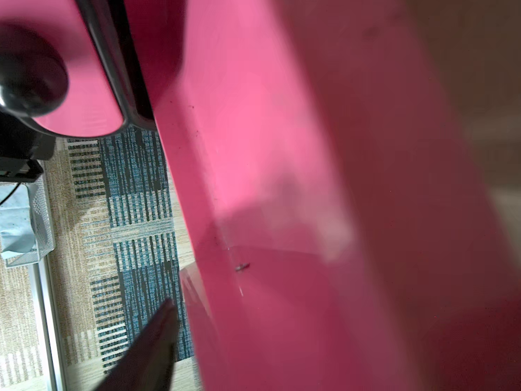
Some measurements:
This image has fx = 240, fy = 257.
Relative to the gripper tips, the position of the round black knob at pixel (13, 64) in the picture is higher.
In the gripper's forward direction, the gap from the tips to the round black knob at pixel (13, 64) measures 2.4 cm.
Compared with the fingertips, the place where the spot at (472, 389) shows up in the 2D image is lower.
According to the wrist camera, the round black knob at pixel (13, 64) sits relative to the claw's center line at 8.4 cm up.
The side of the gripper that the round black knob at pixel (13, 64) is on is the left.
